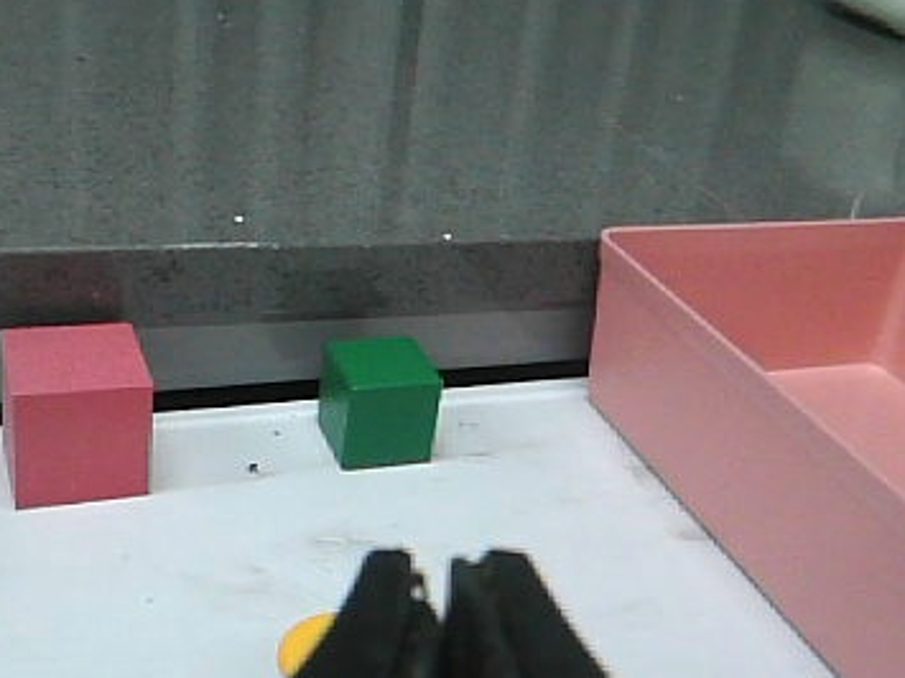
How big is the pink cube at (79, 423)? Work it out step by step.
Real span ≈ 8.1 cm
Opposite edges: (75, 328), (83, 501)
Apparent span = √((83 - 75)² + (501 - 328)²) = 173 px
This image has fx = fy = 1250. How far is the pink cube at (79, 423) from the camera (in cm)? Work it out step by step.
Depth = focal length · real span / apparent span = 1250 · 8.1 / 173 = 58.5 cm
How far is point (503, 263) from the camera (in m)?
0.678
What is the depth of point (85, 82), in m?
0.803
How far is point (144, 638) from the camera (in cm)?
50.4
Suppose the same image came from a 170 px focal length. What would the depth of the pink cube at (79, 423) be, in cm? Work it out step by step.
Depth = focal length · real span / apparent span = 170 · 8.1 / 173 = 8.0 cm
